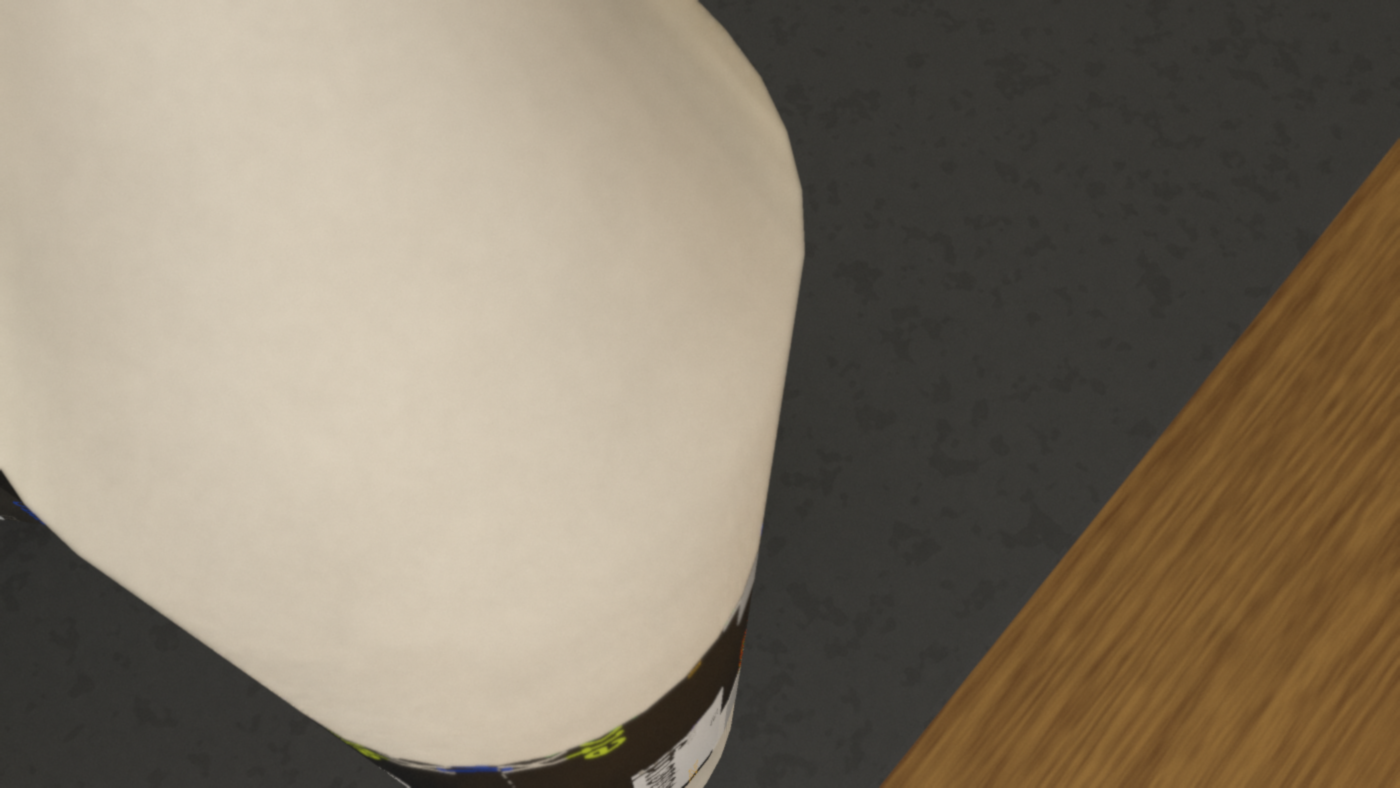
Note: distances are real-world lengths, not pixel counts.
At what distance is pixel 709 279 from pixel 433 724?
0.240 ft

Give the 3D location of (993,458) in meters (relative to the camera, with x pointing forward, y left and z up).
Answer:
(0.377, -0.084, -0.019)

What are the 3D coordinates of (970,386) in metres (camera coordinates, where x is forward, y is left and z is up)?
(0.386, -0.080, 0.002)

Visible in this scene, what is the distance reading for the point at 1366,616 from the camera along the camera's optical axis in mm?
1178

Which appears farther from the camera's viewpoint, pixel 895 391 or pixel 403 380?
pixel 895 391

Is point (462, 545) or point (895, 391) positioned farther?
point (895, 391)

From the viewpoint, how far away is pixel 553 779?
0.210 metres

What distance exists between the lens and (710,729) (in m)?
0.267

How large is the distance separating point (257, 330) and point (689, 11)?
5.3 centimetres

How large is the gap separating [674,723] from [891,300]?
20.6cm

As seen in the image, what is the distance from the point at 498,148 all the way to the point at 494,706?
80 millimetres

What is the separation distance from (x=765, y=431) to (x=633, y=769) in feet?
0.359

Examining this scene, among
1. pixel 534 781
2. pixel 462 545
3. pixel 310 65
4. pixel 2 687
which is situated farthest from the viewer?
pixel 2 687

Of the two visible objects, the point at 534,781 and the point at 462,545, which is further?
the point at 534,781

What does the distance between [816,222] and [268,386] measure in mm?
320

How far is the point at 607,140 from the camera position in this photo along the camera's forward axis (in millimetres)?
105

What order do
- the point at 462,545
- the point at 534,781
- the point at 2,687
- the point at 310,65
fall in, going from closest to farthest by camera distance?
the point at 310,65 → the point at 462,545 → the point at 534,781 → the point at 2,687

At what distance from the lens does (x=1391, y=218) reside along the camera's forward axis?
1351mm

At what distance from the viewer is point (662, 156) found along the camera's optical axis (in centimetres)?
11.2

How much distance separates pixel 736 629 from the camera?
0.713ft

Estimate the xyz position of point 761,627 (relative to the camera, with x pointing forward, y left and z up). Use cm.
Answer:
(35.6, -1.7, -6.3)

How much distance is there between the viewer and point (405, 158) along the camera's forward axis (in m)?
0.093

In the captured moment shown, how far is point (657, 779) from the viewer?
0.258m
